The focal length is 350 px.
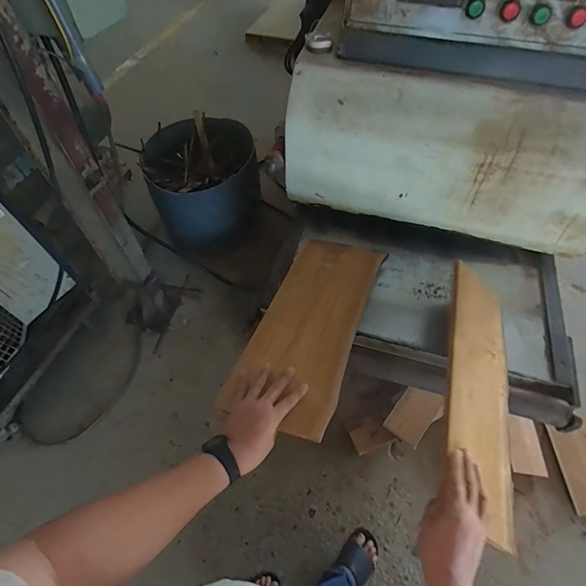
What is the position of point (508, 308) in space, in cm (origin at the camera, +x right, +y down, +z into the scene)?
(51.2, 3.8, 83.7)

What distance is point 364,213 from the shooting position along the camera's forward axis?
0.936m

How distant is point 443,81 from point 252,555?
1494 mm

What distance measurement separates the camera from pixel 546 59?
27.46 inches

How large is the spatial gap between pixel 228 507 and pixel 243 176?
1.446 meters

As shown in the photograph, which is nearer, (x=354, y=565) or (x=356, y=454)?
(x=354, y=565)

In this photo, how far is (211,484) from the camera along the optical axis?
47.2 centimetres

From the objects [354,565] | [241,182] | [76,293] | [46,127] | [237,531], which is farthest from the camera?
[241,182]

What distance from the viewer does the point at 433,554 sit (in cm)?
44.9

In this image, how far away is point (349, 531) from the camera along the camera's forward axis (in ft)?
4.117

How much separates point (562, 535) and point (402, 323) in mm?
1208

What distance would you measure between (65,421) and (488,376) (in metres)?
1.658

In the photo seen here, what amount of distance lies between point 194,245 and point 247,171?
1.576ft

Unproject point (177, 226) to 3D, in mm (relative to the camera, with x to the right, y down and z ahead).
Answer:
(-587, -337, 1800)

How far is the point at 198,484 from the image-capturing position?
462mm

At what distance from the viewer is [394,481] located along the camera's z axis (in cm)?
132.0

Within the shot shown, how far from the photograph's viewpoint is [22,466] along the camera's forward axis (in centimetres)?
144.7

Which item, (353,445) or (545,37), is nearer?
(545,37)

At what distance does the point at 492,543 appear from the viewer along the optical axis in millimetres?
529

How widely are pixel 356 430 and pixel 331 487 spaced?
0.750ft

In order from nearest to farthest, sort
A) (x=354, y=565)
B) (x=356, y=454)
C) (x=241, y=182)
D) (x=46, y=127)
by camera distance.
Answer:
(x=46, y=127) < (x=354, y=565) < (x=356, y=454) < (x=241, y=182)

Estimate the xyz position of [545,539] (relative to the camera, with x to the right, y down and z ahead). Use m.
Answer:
(0.880, 0.857, 1.230)

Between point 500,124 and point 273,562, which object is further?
point 273,562
